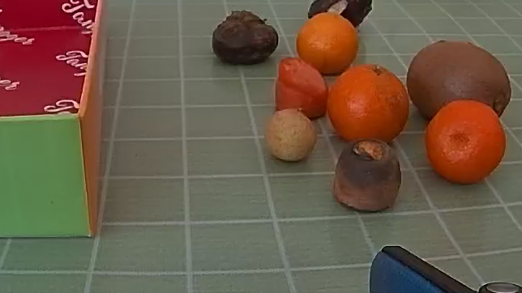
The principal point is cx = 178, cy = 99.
x, y, z in meters of the large orange mandarin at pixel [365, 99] relative to the camera (x right, y up, z backward)?
Answer: (0.089, 0.003, -0.272)
Locate the brown fuzzy kiwi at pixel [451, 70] in 3D relative to the camera. Output x, y, z in meters, where the axes are x right, y up, z backward.
Answer: (0.140, 0.018, -0.283)
